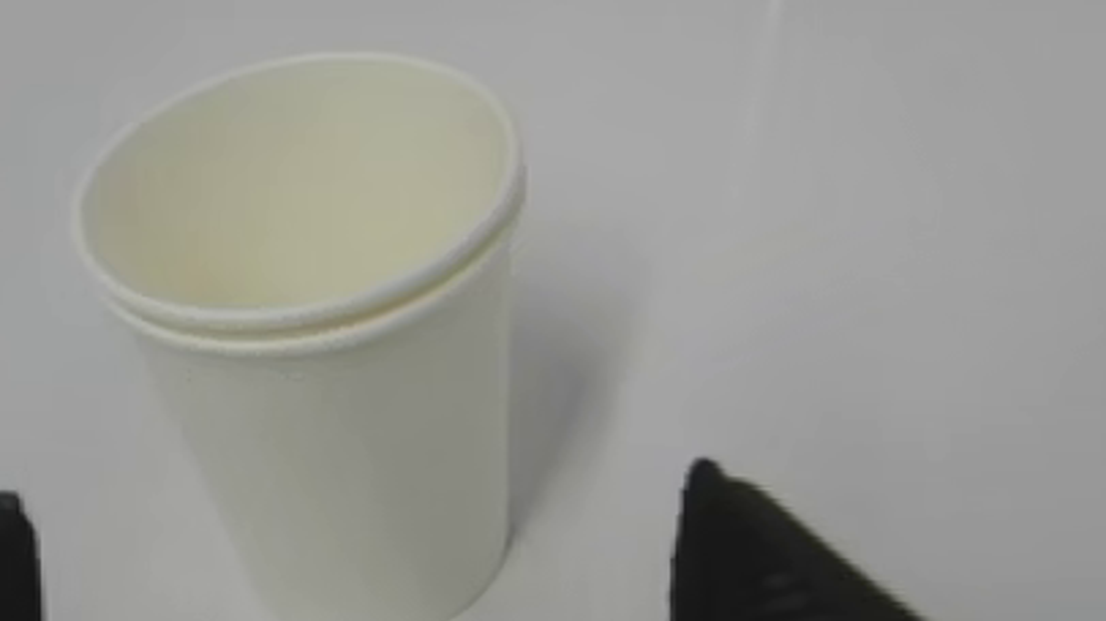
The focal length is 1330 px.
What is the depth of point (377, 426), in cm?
20.4
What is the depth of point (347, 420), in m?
0.202
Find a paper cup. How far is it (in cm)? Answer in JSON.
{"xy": [295, 232], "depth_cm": 25.2}
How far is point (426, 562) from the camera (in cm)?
23.3
